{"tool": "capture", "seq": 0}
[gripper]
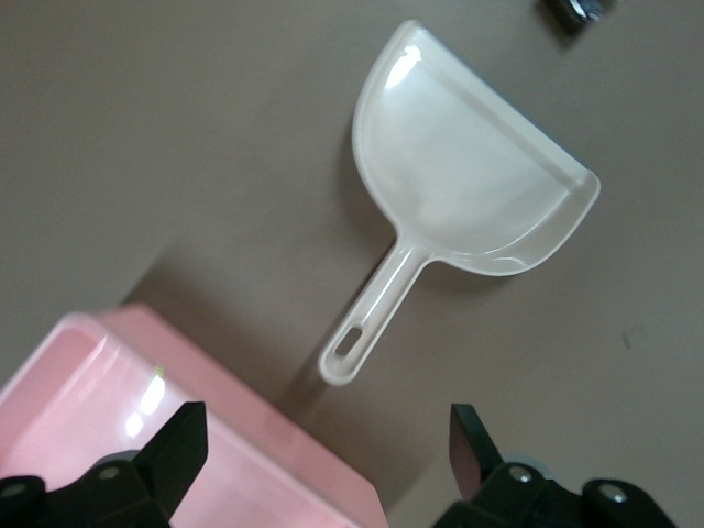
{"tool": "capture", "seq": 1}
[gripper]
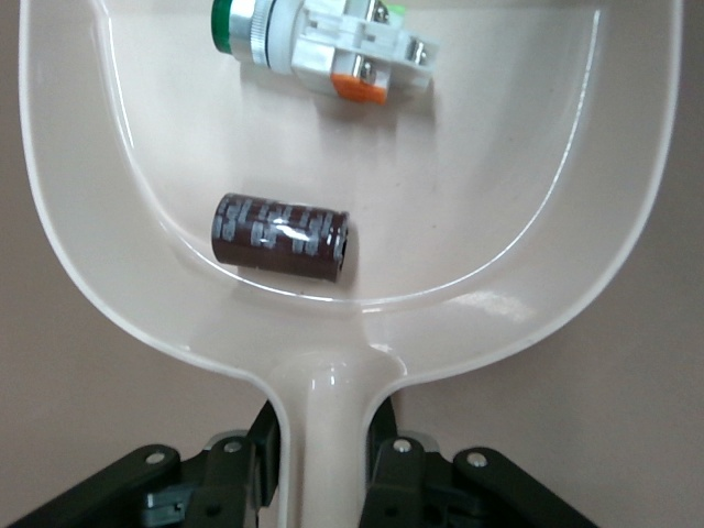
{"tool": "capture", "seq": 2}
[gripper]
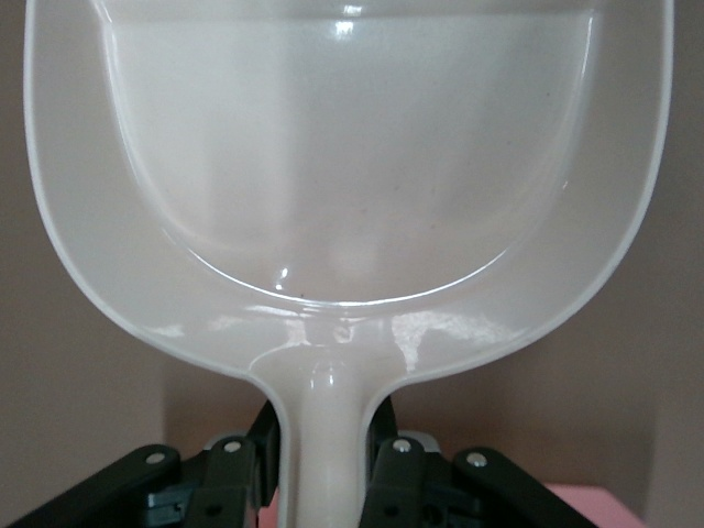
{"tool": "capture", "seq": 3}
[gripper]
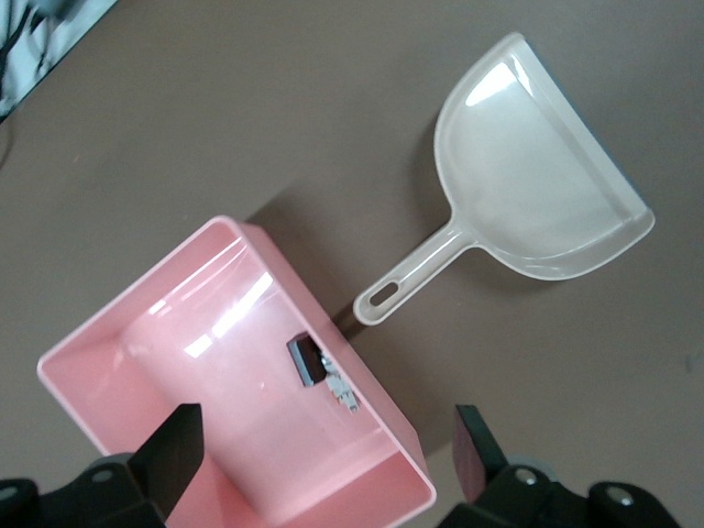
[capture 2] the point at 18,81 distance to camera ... 274 mm
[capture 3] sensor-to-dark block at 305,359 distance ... 450 mm
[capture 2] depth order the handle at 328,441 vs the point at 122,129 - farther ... the point at 122,129
